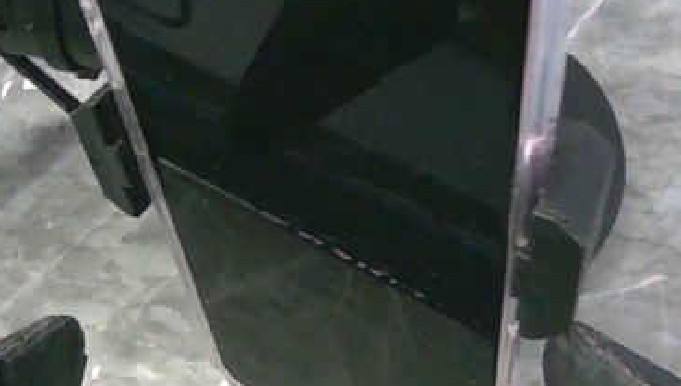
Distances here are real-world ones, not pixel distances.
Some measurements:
Distance (the point at (89, 191), the point at (397, 98)): 20.3 cm
Distance (the point at (541, 261), the point at (37, 244)): 21.6 cm
Distance (the point at (667, 80), the point at (58, 106)): 23.3 cm
front-most of the point at (397, 98), the point at (58, 106): The point at (397, 98)
the point at (255, 364) z-depth: 19.0 cm
